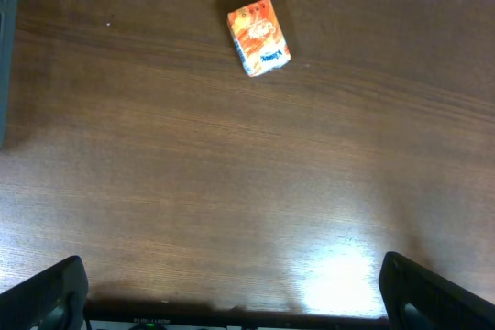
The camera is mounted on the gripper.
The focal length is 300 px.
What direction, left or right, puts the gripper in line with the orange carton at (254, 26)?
Right.

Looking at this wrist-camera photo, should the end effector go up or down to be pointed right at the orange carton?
Up.

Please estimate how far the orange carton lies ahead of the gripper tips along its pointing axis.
Around 305 millimeters.

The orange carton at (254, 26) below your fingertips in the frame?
No.

